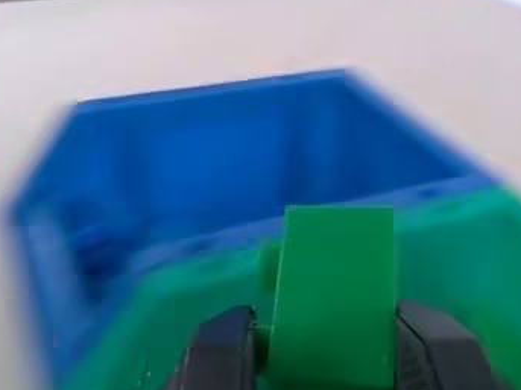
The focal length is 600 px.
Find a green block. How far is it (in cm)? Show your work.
Pixel: (330, 299)
Endpoints: (275, 295), (395, 301)
Size in pixels = sqrt((395 - 275)**2 + (301 - 295)**2) = 120 px
Actual size ~ 1.9 cm
Depth = focal length * actual size / size in pixels = 600 * 1.9 / 120 = 9.5 cm
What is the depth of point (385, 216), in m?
0.101
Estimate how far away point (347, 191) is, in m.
0.314
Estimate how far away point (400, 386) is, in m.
0.082
